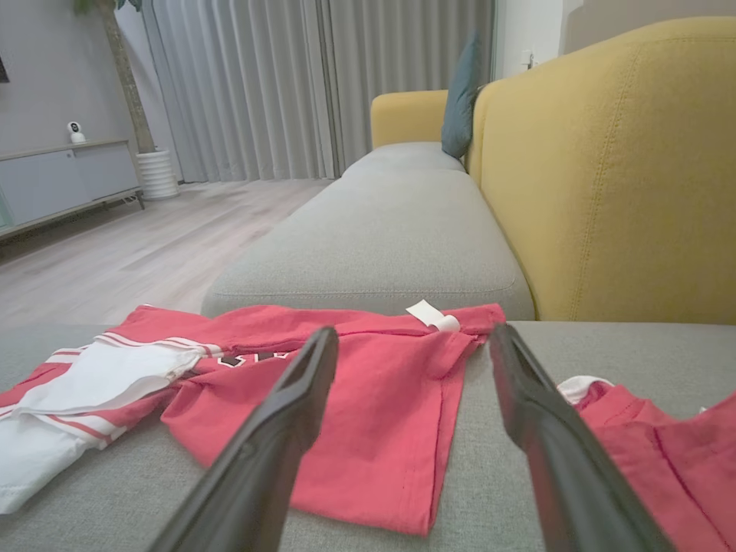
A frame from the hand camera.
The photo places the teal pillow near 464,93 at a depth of 1.7 m.
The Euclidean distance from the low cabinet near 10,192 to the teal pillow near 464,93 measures 2.4 m.
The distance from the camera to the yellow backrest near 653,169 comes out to 0.4 m.
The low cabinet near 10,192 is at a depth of 2.1 m.
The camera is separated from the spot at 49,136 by 2.7 m.
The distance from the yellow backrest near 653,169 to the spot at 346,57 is 3.6 m.
